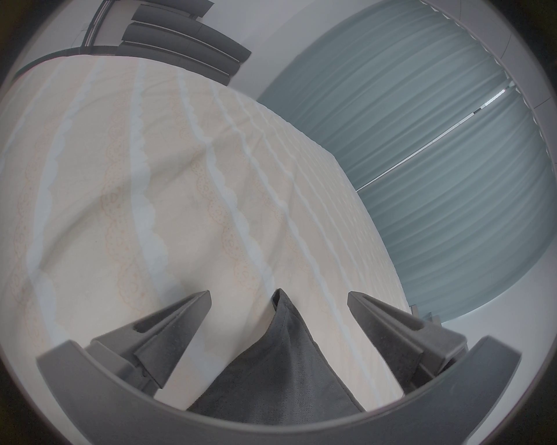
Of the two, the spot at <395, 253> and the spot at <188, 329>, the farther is the spot at <395, 253>.
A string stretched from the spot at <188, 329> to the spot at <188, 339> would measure 0.006 metres.
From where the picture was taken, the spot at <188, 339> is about 0.061 metres away.
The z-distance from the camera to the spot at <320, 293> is 0.176 metres.
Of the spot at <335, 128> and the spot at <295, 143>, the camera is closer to the spot at <295, 143>.
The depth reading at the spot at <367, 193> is 1.225 metres.
